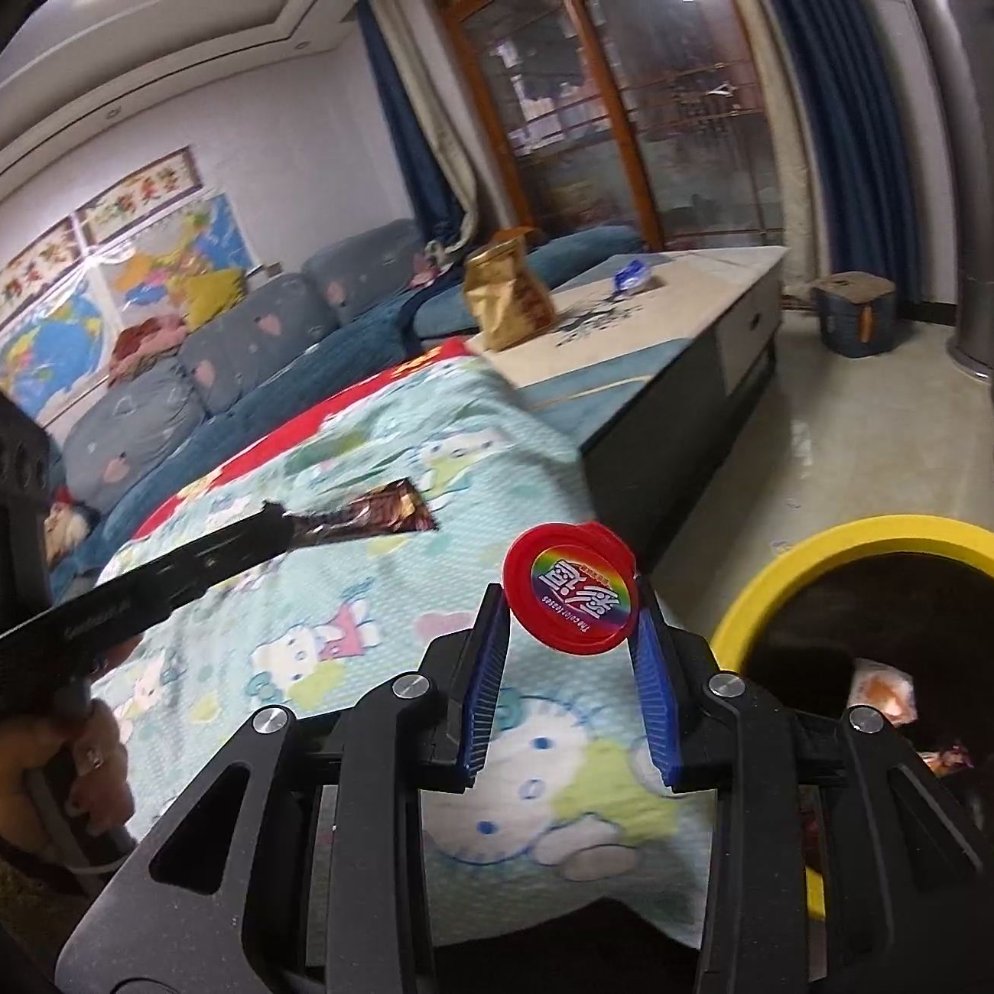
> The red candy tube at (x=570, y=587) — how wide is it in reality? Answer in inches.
1.3 in
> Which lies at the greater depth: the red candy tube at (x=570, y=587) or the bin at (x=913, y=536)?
the bin
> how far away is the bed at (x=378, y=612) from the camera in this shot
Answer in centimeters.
27.8 cm
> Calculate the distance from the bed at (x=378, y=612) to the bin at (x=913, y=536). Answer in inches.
14.5 in
